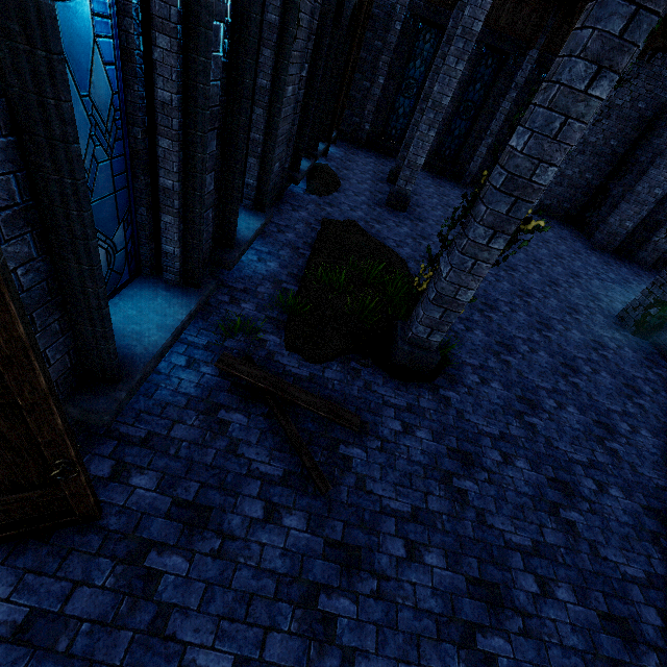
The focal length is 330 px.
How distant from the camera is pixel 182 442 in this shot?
11.7ft

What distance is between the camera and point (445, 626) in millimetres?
3027

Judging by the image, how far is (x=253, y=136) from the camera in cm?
585

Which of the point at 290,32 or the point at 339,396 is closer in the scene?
the point at 339,396

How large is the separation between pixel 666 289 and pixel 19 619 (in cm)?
1313

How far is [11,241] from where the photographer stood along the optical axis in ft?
6.50

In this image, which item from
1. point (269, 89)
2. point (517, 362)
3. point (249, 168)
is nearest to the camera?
point (269, 89)

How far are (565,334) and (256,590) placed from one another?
8572mm

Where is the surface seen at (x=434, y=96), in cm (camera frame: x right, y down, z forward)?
(286, -675, 950)

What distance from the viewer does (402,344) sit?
5.12m

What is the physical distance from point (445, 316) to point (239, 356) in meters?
2.97

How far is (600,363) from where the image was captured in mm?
7598

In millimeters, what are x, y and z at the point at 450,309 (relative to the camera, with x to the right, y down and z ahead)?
(1640, -343, 4664)

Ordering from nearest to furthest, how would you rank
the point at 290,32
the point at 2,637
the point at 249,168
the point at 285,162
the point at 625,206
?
the point at 2,637 < the point at 290,32 < the point at 249,168 < the point at 285,162 < the point at 625,206

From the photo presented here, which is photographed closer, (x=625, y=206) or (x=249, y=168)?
(x=249, y=168)

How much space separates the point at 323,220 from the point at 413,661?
27.9ft

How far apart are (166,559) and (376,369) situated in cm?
350

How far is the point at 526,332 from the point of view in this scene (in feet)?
25.1

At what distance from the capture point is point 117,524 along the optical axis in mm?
2885

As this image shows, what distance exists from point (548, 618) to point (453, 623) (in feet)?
3.58

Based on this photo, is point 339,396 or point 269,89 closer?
point 339,396

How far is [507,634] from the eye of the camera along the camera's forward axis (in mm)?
3125

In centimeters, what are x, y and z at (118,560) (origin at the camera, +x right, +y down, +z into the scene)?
(-175, 185, 272)
